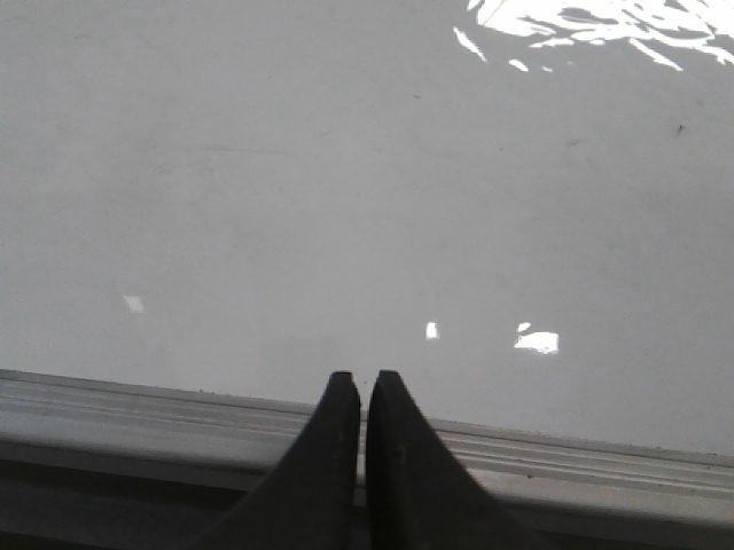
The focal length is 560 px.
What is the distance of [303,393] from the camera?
0.554ft

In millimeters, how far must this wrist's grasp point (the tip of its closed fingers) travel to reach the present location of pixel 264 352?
62

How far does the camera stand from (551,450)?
0.540 feet

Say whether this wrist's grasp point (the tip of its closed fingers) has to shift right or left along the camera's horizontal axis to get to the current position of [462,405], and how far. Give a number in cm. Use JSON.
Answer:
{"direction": "right", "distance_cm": 2.8}

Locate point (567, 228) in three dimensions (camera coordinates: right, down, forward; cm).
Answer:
(5.9, -0.7, 16.8)

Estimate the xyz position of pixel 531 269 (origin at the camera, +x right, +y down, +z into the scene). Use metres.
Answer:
(0.049, 0.005, 0.168)

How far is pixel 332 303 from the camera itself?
0.170 metres

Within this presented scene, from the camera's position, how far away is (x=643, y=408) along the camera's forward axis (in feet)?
0.538

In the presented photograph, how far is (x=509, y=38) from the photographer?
173mm

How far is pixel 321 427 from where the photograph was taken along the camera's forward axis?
88 millimetres

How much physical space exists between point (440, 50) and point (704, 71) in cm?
7.8

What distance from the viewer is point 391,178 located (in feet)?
0.564

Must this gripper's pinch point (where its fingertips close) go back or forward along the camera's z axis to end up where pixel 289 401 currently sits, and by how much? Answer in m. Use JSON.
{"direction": "forward", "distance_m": 0.053}

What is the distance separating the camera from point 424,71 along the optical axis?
17.4cm

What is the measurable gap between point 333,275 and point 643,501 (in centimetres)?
11.0

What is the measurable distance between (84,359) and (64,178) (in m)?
0.056

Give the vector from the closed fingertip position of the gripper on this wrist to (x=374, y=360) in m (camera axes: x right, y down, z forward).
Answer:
(0.002, -0.001, 0.052)

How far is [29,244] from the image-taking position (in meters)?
0.174

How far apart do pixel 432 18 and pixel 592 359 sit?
4.44 inches

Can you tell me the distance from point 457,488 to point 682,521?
123mm

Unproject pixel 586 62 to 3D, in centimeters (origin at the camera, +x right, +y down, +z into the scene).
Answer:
(6.6, -5.7, 17.1)

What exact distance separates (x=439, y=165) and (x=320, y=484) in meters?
0.116
